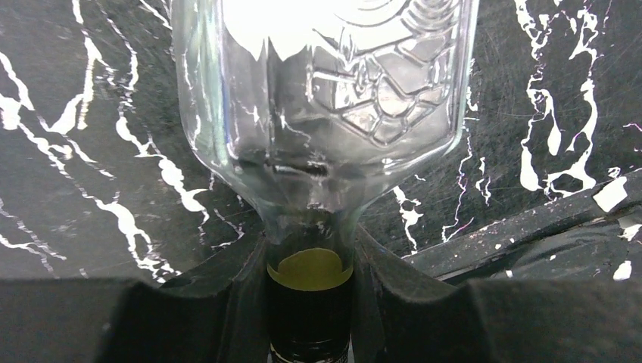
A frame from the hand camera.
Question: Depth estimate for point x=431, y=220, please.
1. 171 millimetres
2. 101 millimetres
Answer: 1

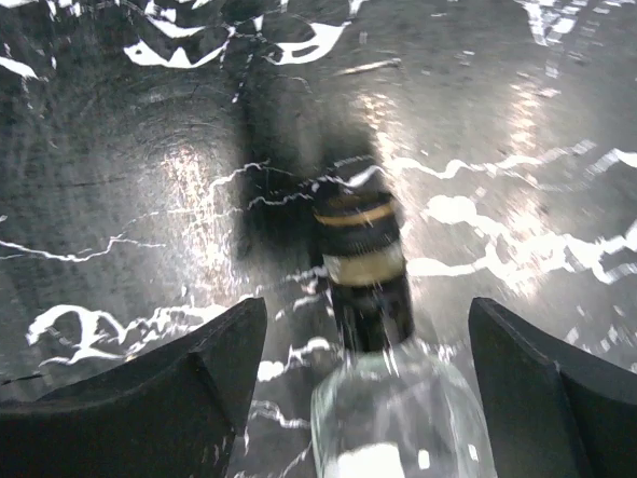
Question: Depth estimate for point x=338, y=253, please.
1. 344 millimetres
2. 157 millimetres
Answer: 2

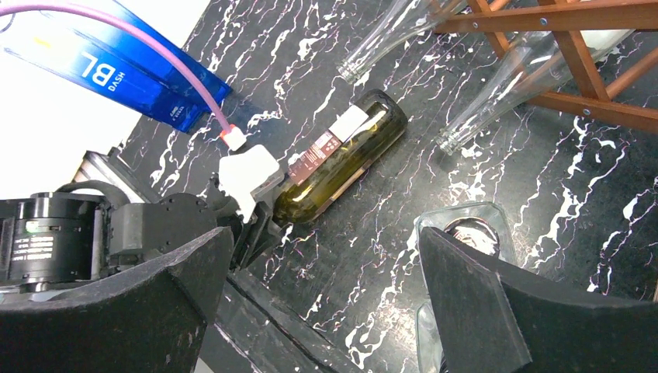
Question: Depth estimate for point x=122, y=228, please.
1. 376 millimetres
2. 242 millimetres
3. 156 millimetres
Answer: 2

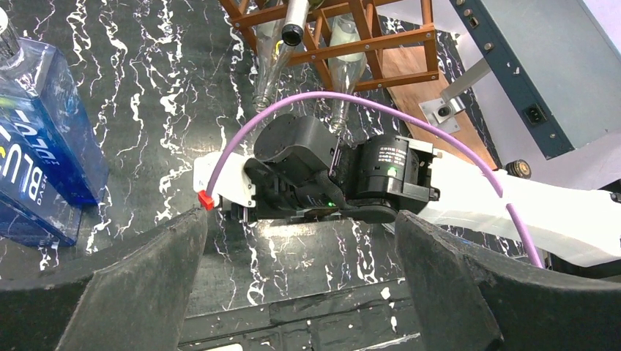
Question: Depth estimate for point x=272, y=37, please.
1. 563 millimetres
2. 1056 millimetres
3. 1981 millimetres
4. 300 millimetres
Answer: 1

